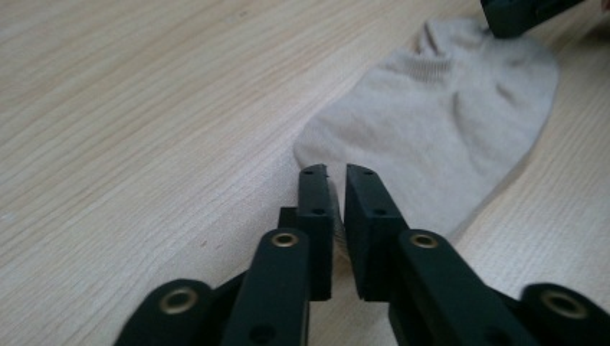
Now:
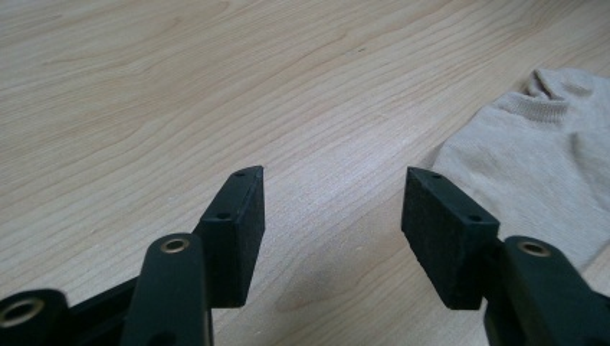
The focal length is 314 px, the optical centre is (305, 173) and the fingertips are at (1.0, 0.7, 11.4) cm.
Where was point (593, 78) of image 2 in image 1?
[484, 28]
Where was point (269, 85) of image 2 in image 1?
[133, 66]
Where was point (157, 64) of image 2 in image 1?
out of view
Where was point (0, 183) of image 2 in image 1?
out of view
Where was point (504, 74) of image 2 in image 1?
[398, 29]
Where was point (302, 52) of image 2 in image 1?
[174, 22]
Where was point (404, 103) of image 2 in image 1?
[285, 73]
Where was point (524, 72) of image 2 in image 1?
[419, 26]
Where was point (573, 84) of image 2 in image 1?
[463, 36]
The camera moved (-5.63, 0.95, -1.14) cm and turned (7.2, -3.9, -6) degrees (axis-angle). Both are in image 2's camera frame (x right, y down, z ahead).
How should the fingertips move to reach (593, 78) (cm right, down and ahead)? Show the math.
Match in image 1: (484, 28)
Lens distortion: small
With the camera's turn undone = (484, 28) rotated by (-7.2, 3.9, 6) degrees = (517, 88)
Shift in x = 517 - 593 = -76 px
Pixels from centre = 517 - 305 = 212 px
Depth = (focal length * move right - pixels from centre * move ahead) / shift = (314 * (-5.63) - 212 * (-1.14)) / (-76) = (-1767.82 - (-241.68)) / (-76) = -1526.14 / (-76) = 20.1 cm
Right of the camera ≈ 18.7 cm
Down from the camera ≈ -6.1 cm
From the fingertips = (right, down, depth) - fingertips = (18.7, -6.1, 20.1) - (1.0, 0.7, 11.4) = (17.7, -6.8, 8.7) cm
Would closing now pinch that exact spot? no
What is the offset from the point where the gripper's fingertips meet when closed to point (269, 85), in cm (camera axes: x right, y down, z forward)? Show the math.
Match in image 1: (133, 66)
Lens distortion: small
With the camera's turn undone = (133, 66) rotated by (-7.2, 3.9, 6) degrees = (175, 96)
Shift in x = 175 - 269 = -94 px
Pixels from centre = 175 - 305 = -130 px
Depth = (focal length * move right - pixels from centre * move ahead) / shift = (314 * (-5.63) - (-130) * (-1.14)) / (-94) = (-1767.82 - 148.2) / (-94) = -1916.02 / (-94) = 20.4 cm
Right of the camera = (x - centre x) * depth / focal length = (269 - 305) * 20.4 / 314 = -2.3 cm
Down from the camera = (y - centre y) * depth / focal length = (85 - 173) * 20.4 / 314 = -5.7 cm
From the fingertips = (right, down, depth) - fingertips = (-2.3, -5.7, 20.4) - (1.0, 0.7, 11.4) = (-3.3, -6.4, 9.0) cm
Would closing now pinch that exact spot? no
